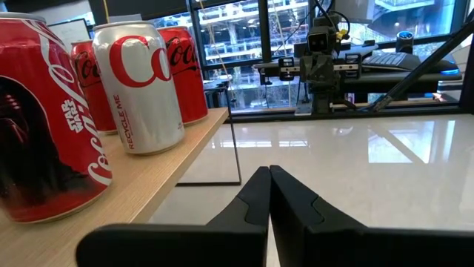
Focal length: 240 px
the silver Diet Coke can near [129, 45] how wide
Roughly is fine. That'd be about 2in.
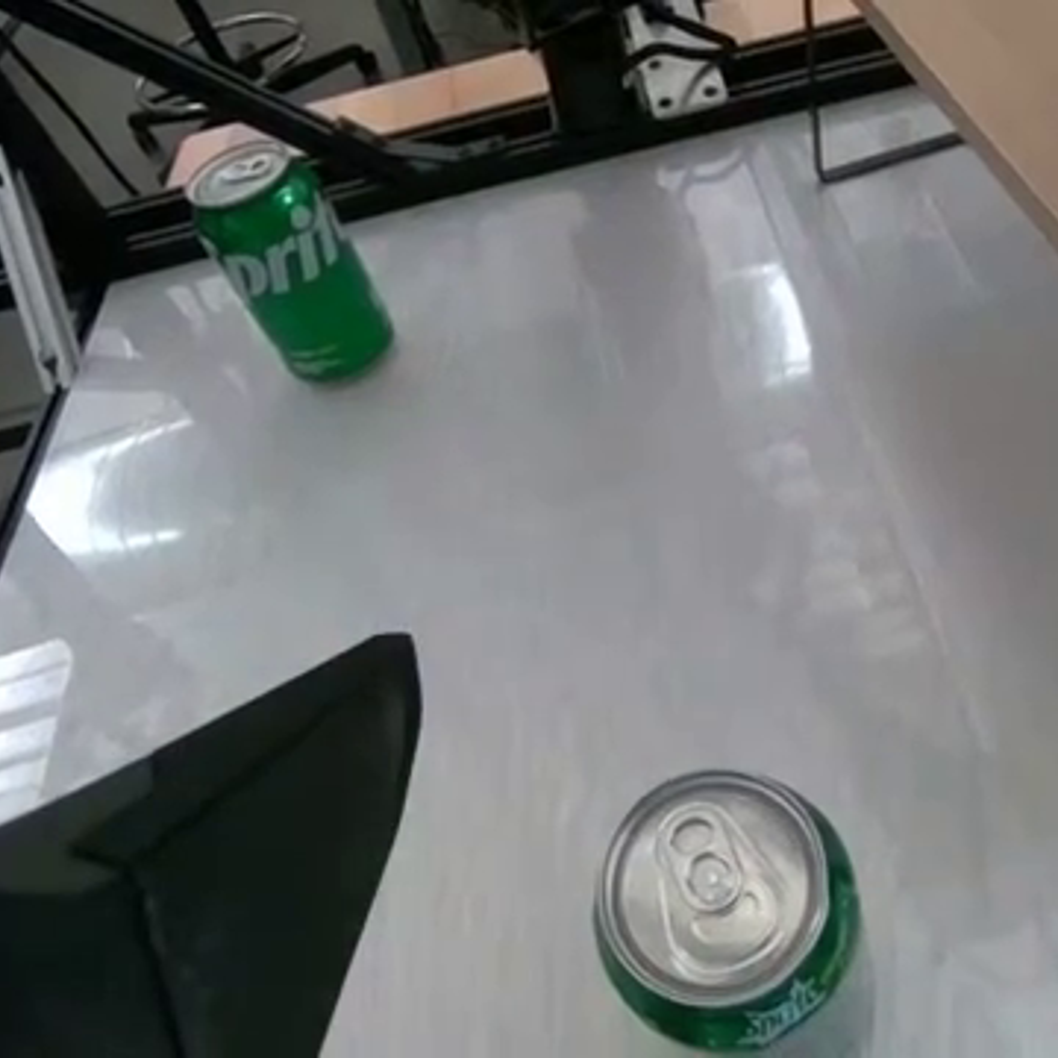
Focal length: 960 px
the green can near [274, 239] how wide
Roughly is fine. That'd be about 2in.
